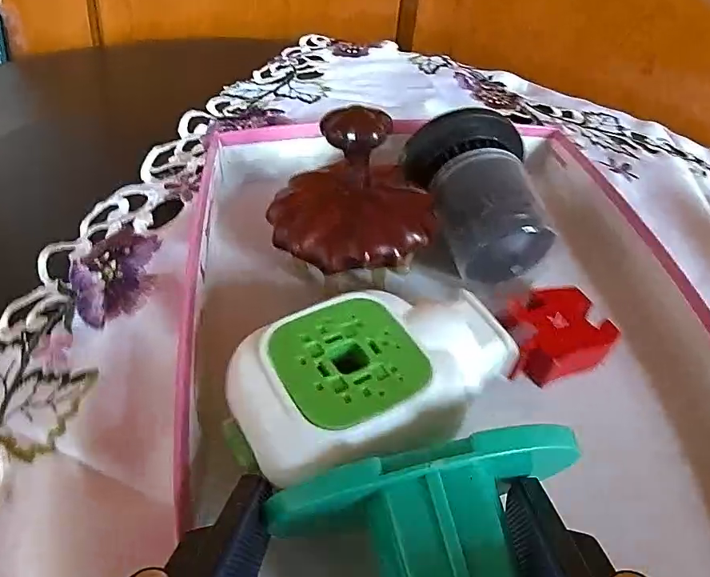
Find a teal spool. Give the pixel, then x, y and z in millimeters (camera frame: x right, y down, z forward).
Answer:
[455,566], at (19, 54, 84)

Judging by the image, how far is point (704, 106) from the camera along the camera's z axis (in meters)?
0.398

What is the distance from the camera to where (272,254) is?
20.1 centimetres

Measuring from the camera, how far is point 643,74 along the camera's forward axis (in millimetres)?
402

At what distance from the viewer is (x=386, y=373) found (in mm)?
115

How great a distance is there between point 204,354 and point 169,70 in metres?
0.333

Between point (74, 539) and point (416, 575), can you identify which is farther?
point (74, 539)

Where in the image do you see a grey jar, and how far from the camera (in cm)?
(483, 198), 17.9 cm

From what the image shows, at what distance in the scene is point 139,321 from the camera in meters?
0.180

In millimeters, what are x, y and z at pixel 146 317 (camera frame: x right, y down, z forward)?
(-82, 9, 182)

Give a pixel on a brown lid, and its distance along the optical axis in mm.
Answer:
(353, 214), 175 mm

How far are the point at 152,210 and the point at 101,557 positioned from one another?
167 mm

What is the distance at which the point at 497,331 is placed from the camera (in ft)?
0.438

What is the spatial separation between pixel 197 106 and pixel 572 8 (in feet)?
1.141

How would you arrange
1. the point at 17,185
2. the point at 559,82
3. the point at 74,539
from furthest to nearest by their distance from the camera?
1. the point at 559,82
2. the point at 17,185
3. the point at 74,539

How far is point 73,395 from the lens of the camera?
0.154 metres

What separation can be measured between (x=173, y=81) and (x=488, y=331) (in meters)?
0.354

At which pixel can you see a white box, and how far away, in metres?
(349,386), 0.112 metres

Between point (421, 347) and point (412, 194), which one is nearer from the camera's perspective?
point (421, 347)

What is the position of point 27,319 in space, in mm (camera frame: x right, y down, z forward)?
(-143, 8, 181)

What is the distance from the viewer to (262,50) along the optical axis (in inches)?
16.24
